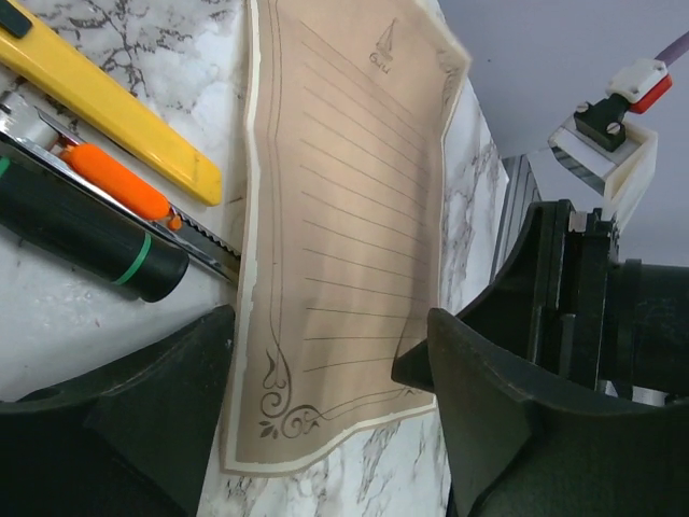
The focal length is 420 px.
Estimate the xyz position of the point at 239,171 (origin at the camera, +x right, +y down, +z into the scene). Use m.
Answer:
(-0.042, -0.035, 0.162)

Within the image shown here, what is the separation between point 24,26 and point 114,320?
77mm

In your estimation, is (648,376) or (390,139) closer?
(648,376)

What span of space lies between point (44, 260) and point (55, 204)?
18 mm

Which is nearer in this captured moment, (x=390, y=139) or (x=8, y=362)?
(x=8, y=362)

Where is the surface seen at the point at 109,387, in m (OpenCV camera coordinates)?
(-0.045, 0.023, 0.079)

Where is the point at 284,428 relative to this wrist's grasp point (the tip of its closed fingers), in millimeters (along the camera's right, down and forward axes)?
(-18, 46, 18)

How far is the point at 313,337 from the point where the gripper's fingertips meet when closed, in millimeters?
39

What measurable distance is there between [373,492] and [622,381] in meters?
0.135

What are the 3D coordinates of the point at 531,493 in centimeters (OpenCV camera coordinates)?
(3.0, 3.8, 6.9)

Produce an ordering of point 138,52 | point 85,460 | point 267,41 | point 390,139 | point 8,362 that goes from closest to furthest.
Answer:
point 85,460
point 8,362
point 138,52
point 267,41
point 390,139

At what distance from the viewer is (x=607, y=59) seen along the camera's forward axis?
1.149ft

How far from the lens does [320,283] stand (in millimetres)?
190

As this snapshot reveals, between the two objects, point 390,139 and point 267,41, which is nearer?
point 267,41

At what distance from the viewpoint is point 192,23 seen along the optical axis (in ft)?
0.483

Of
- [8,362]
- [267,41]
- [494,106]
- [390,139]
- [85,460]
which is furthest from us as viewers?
[494,106]

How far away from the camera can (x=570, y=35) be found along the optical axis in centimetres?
34.2

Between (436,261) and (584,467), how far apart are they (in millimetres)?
245

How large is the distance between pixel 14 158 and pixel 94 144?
0.018m

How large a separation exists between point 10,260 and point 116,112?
0.048m

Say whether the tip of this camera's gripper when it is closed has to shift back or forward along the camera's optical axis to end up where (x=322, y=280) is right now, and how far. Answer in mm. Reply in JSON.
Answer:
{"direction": "forward", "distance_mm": 43}

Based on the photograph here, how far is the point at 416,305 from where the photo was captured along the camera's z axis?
26.9 centimetres

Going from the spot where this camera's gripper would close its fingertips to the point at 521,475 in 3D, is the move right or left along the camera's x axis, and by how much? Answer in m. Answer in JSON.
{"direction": "right", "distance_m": 0.036}

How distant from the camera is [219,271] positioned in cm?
14.9

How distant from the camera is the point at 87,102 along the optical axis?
0.111 meters

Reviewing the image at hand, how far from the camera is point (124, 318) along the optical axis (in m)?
0.125

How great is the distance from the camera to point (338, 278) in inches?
8.00
